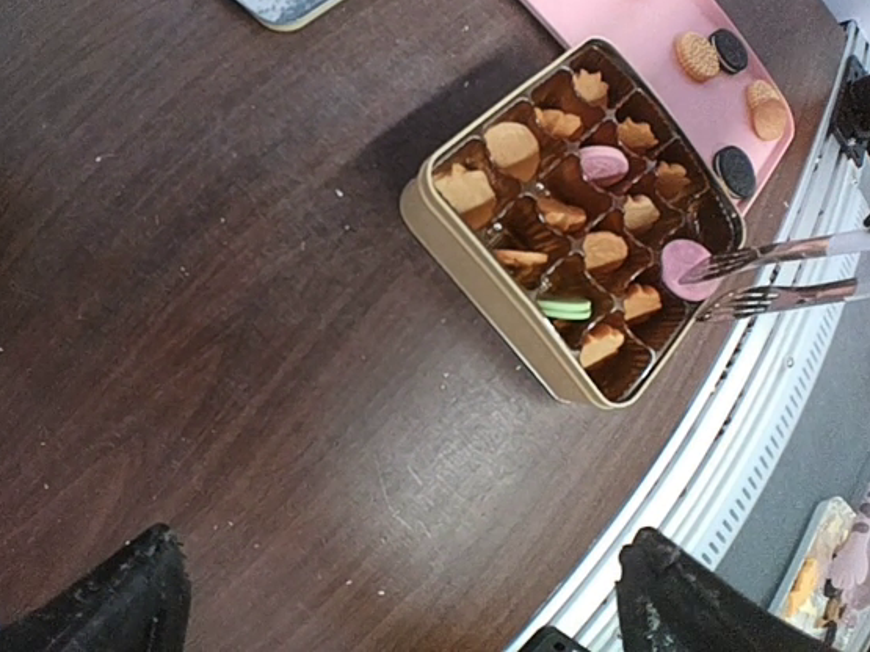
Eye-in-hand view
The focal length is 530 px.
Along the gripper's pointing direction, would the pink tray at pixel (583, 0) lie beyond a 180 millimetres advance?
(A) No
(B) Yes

(B)

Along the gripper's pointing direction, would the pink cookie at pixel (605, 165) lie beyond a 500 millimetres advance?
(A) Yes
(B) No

(B)

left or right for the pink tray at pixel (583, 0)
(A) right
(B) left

(A)

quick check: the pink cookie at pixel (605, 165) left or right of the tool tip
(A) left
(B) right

(B)

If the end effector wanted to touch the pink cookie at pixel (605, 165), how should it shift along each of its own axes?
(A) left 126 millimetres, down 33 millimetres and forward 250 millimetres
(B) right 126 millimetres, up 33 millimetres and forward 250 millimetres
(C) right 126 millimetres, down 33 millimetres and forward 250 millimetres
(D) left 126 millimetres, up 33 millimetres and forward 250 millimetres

(B)

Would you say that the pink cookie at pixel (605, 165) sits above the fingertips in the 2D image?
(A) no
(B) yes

(B)

